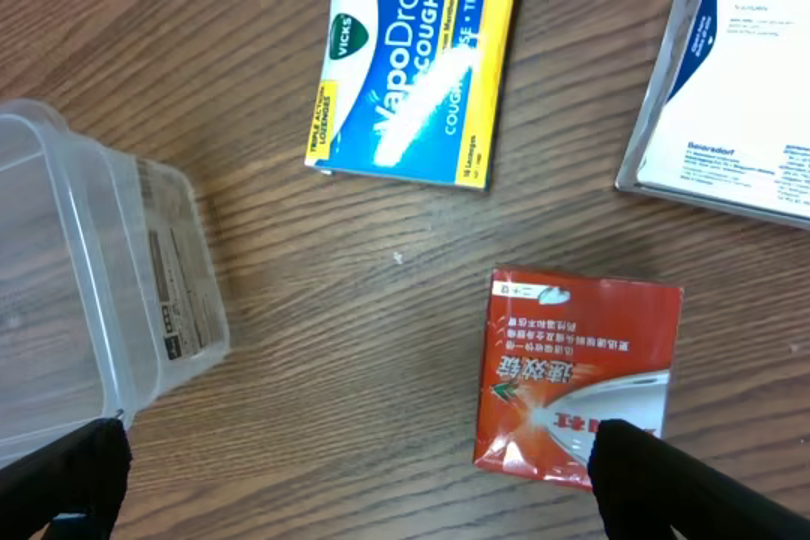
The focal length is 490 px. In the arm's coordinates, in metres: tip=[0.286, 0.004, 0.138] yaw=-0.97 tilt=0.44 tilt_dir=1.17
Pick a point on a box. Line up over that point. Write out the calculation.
Box: at (582, 330)
Spot straight below the gripper: (429, 320)
Gap right in the image ≈ 0.064 m
Gap up in the image ≈ 0.003 m
Image right, in the arm's axes = (cos(yaw), sin(yaw)) = (cos(-0.97), sin(-0.97)) = (0.565, -0.825)
Image up, in the arm's axes = (-sin(yaw), cos(yaw)) = (0.825, 0.565)
Move = gap right · image right + gap up · image up = 0.064 · (0.565, -0.825) + 0.003 · (0.825, 0.565) = (0.039, -0.051) m
Goal = tip + move = (0.286, 0.004) + (0.039, -0.051) = (0.325, -0.047) m
Distance to move = √(0.039² + (-0.051)²) = 0.064 m
Lined up already (within 0.02 m)? 0.064 ≥ 0.02, so no
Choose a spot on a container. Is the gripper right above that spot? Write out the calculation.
Container: at (51, 320)
Spot straight below the gripper: (429, 320)
Gap right in the image ≈ -0.235 m
Gap up in the image ≈ -0.012 m
Image right, in the arm's axes = (cos(yaw), sin(yaw)) = (cos(-0.97), sin(-0.97)) = (0.565, -0.825)
Image up, in the arm's axes = (-sin(yaw), cos(yaw)) = (0.825, 0.565)
Move = gap right · image right + gap up · image up = -0.235 · (0.565, -0.825) + (-0.012) · (0.825, 0.565) = (-0.143, 0.187) m
Goal = tip + move = (0.286, 0.004) + (-0.143, 0.187) = (0.143, 0.191) m
Distance to move = √((-0.143)² + 0.187²) = 0.235 m
Lined up (within 0.02 m)? 0.235 ≥ 0.02, so no
